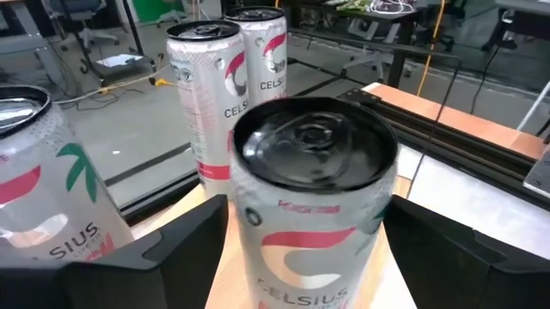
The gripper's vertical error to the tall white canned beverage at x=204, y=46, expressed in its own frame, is 6.2 cm up.
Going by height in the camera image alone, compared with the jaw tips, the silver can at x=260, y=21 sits higher.
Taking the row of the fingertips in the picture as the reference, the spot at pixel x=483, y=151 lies above it.
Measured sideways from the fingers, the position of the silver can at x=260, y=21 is 2.5 cm to the left.
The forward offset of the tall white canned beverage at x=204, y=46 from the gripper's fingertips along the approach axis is 10.5 cm.
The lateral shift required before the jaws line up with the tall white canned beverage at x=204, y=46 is 6.0 cm to the left.
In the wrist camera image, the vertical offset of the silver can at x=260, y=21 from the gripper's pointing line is 8.3 cm up.
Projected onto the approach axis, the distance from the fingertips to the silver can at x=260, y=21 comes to 16.0 cm.
